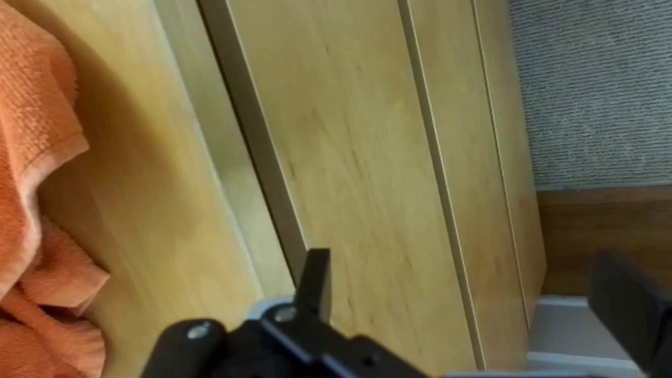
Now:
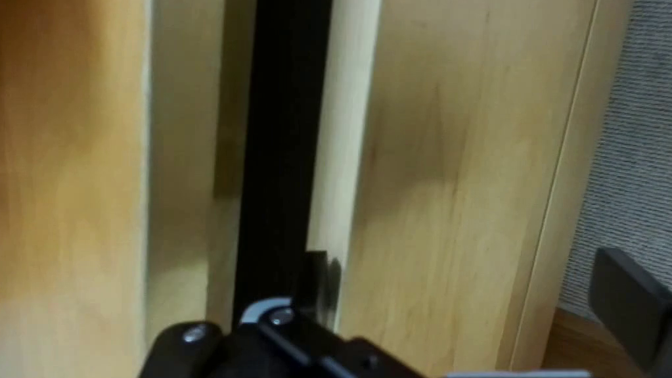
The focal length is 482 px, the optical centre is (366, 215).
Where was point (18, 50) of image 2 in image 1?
[108, 191]
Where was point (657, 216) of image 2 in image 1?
[587, 82]
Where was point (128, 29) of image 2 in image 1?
[194, 157]
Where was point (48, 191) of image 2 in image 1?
[168, 269]
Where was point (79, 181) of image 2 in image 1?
[190, 254]
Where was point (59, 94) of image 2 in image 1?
[154, 208]
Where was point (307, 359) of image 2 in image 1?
on the gripper
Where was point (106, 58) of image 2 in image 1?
[184, 177]
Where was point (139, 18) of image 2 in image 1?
[200, 149]
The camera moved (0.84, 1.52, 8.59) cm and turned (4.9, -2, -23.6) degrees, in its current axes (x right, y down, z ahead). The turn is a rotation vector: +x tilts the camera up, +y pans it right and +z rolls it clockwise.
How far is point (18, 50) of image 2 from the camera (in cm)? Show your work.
Match in image 1: (108, 191)
Lens distortion: small
Without the rotation = (108, 191) rotated by (-4.9, 2, 23.6) degrees = (153, 136)
Parallax in x = 153 - 18 = 135 px
Pixels from centre = 153 - 366 = -213 px
Depth = (focal length * move right - pixels from centre * move ahead) / parallax = (482 * 0.84 - (-213) * 8.59) / 135 = (404.88 - (-1829.67)) / 135 = 2234.55 / 135 = 16.6 cm
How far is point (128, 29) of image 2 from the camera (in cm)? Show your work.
Match in image 1: (194, 157)
Lens distortion: small
Without the rotation = (194, 157) rotated by (-4.9, 2, 23.6) degrees = (243, 139)
Parallax in x = 243 - 128 = 115 px
Pixels from centre = 243 - 366 = -123 px
Depth = (focal length * move right - pixels from centre * move ahead) / parallax = (482 * 0.84 - (-123) * 8.59) / 115 = (404.88 - (-1056.57)) / 115 = 1461.45 / 115 = 12.7 cm
